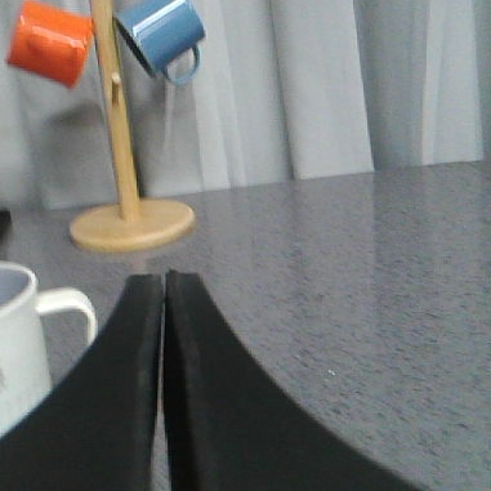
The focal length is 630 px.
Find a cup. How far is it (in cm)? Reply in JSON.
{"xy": [160, 27], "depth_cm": 61.1}
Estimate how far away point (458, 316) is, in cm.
42.0
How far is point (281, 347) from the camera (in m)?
0.409
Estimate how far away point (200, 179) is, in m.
0.782
